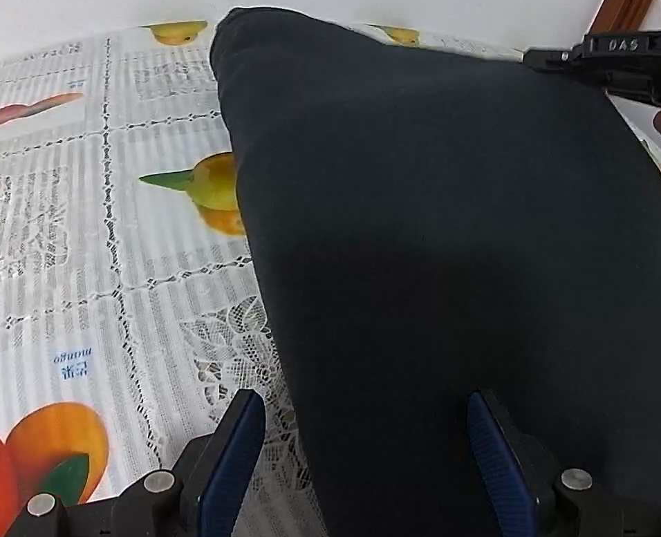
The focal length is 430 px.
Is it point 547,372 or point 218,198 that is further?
point 218,198

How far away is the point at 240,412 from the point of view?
0.10m

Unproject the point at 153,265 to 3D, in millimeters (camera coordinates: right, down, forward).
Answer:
(-77, -2, 173)

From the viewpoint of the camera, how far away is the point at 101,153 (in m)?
0.21

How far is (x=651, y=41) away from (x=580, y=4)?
504mm

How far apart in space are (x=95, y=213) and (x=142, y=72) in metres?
0.16

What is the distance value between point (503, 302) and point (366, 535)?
0.286ft

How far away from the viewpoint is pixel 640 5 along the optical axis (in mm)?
462

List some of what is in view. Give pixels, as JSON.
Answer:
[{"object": "dark garment", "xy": [439, 238]}]

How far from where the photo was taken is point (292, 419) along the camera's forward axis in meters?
0.14

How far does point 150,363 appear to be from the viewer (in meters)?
0.14

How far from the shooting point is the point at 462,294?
0.14 m

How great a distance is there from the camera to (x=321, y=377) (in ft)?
0.40

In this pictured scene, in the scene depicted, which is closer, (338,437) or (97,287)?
(338,437)

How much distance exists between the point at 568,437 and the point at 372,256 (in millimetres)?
88

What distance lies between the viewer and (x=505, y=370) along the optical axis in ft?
0.40

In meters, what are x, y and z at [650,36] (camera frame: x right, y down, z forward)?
(0.177, -0.136, 0.162)

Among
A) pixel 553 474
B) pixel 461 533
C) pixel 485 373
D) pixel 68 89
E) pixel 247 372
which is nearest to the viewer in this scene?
pixel 553 474
